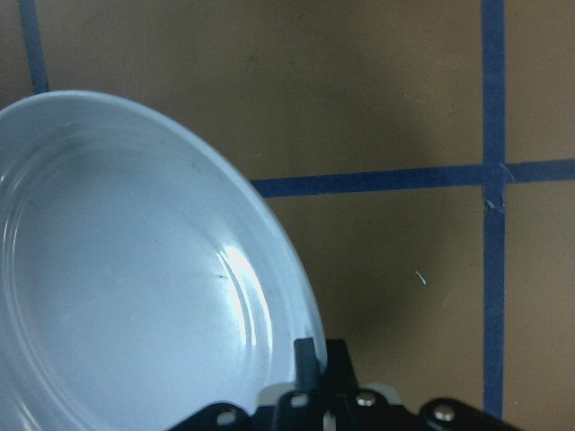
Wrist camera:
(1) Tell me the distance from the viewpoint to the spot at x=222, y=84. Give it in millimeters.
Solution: 216 millimetres
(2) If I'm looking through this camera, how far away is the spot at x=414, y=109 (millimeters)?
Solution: 201 millimetres
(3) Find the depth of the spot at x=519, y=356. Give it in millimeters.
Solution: 211 millimetres
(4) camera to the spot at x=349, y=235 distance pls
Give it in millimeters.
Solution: 217 millimetres
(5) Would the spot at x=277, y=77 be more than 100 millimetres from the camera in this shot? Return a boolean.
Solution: true
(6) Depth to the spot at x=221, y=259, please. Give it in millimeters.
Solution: 200 millimetres
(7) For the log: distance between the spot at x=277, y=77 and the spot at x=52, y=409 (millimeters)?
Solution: 207 millimetres
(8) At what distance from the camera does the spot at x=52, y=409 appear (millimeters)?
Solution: 217 millimetres
